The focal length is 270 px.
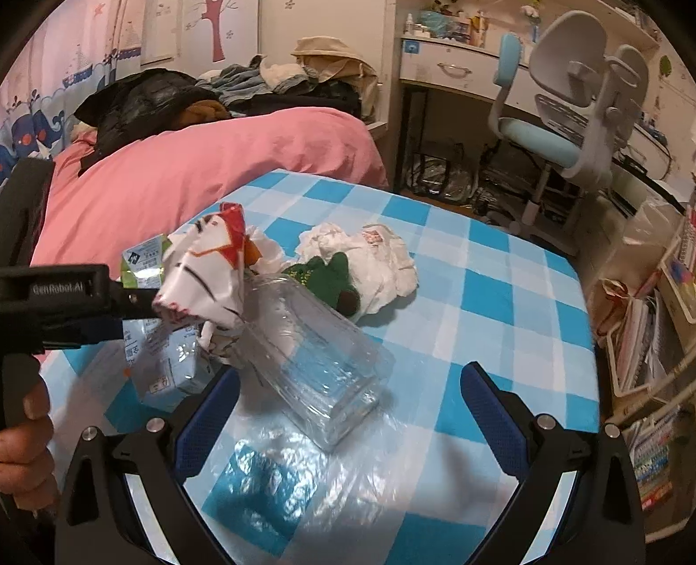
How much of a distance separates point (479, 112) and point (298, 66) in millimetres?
1002

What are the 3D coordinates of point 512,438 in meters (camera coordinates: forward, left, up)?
(0.062, -0.050, -0.047)

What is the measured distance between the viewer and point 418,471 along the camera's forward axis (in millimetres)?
130

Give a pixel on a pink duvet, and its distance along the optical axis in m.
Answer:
[194, 171], 0.343 m

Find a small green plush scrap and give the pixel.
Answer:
[327, 277]

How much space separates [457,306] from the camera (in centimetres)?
22.5

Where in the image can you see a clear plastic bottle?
[314,348]

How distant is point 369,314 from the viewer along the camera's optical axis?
8.61 inches

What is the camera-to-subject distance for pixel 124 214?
266 millimetres

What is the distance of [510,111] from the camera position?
27.91 inches

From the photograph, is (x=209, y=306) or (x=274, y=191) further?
(x=274, y=191)

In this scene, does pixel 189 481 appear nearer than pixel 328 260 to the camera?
Yes

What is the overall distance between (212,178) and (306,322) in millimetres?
328

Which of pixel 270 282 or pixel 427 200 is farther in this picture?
pixel 427 200

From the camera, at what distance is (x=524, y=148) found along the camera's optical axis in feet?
1.889

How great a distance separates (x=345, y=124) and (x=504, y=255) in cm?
51.8

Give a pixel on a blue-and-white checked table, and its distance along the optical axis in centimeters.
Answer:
(503,277), 25.4 centimeters

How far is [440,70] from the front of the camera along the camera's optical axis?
74.2cm

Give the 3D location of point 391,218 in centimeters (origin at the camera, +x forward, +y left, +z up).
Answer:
(32.1, -5.2, 7.8)

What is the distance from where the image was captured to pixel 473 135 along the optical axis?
1.244 metres

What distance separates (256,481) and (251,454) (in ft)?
0.058
